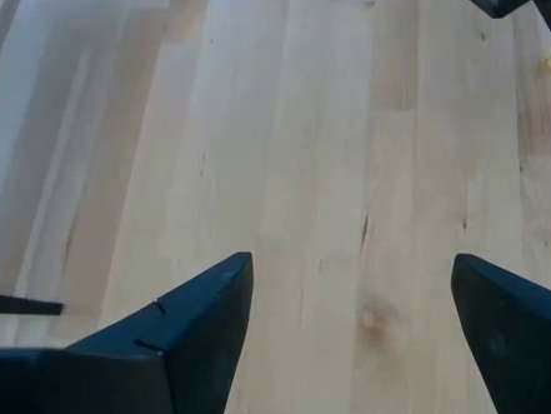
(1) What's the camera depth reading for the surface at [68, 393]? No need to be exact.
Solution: 4 cm
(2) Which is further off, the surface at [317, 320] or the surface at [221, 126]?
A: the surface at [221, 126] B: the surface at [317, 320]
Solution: A
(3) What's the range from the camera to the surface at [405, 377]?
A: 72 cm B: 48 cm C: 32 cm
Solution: C
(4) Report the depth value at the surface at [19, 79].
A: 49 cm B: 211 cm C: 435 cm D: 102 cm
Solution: A
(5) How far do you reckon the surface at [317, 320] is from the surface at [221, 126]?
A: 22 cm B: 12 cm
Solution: A
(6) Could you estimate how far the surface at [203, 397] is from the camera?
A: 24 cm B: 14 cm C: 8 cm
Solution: C
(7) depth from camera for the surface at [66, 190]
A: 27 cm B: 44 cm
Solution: B
